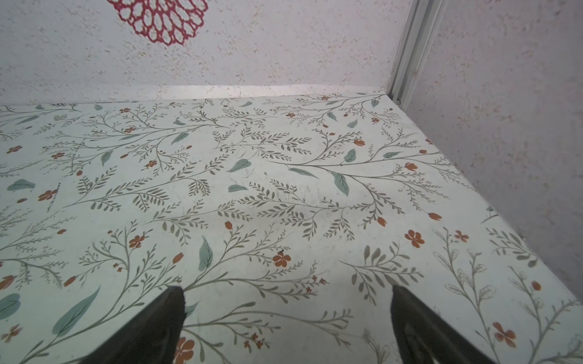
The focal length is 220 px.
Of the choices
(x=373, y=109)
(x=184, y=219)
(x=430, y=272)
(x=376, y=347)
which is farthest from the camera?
(x=373, y=109)

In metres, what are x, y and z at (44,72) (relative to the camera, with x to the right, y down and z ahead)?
(-0.481, -0.199, 0.406)

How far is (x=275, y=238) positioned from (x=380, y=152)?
0.621 ft

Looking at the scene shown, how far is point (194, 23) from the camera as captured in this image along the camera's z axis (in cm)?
38.0

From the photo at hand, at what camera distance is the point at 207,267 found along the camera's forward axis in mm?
187

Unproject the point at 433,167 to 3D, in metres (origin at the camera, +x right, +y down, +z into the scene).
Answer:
(0.182, -0.017, 0.277)

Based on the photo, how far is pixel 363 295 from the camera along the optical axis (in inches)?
6.80

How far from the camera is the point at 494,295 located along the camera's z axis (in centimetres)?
17.4

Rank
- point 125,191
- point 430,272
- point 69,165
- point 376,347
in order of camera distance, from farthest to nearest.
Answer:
point 69,165 > point 125,191 > point 430,272 > point 376,347

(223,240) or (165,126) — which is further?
(165,126)

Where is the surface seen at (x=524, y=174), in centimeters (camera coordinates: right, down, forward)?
(27.4, -0.8, 25.6)

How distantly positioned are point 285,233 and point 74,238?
202 mm

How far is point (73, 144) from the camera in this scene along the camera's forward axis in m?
0.307

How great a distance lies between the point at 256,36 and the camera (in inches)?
15.73

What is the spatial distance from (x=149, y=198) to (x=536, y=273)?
0.374m

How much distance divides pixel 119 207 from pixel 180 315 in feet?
0.639

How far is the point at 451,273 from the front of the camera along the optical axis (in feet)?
0.608

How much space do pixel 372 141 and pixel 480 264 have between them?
0.596ft

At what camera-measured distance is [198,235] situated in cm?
20.8

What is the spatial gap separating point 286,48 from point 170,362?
1.497 ft

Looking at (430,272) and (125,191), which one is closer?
(430,272)

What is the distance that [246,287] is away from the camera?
17.6 cm

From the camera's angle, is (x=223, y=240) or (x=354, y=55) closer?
(x=223, y=240)
